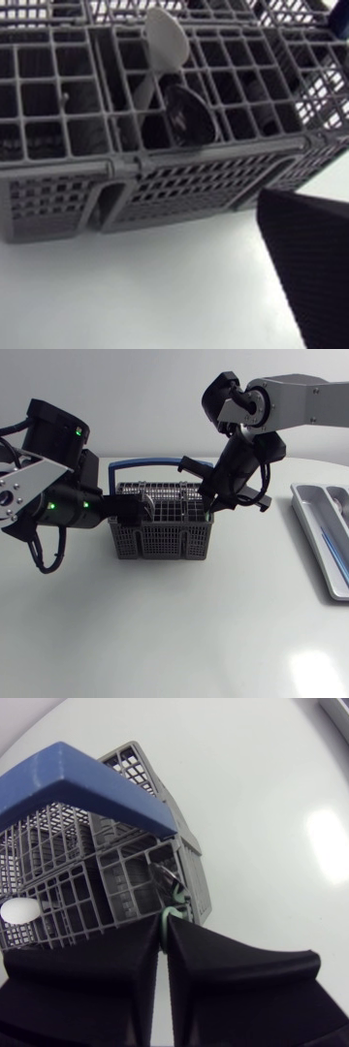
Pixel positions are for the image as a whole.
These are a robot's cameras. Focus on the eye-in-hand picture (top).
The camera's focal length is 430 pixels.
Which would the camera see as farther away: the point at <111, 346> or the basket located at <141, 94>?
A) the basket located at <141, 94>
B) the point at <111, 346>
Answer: B) the point at <111, 346>
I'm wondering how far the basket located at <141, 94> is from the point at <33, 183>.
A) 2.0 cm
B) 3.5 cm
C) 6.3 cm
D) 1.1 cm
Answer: C) 6.3 cm
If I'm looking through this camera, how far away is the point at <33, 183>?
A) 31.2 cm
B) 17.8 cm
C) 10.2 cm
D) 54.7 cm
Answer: B) 17.8 cm
